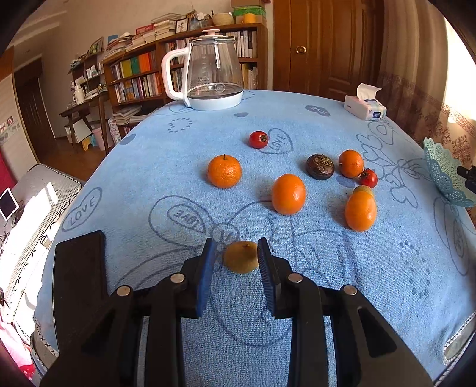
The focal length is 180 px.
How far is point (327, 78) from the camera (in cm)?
102.1
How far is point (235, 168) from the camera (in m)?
0.203
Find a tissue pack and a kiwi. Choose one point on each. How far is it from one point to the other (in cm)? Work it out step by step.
Tissue pack: at (364, 104), depth ≈ 37.3 cm
Kiwi: at (241, 256), depth ≈ 13.3 cm
Gap across the image ≈ 47.2 cm
Depth gap = 37.3 − 13.3 = 24.0 cm
Distance = √(gap across the image² + depth gap²) = √(47.2² + 24.0²) = 53.0 cm
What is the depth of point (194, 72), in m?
0.357
